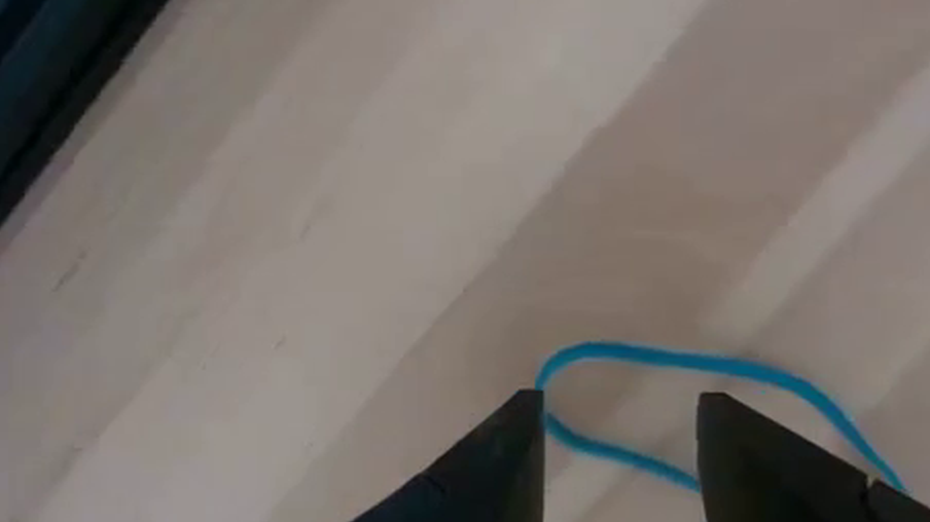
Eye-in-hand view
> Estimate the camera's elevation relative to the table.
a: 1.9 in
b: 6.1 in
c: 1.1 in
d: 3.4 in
b
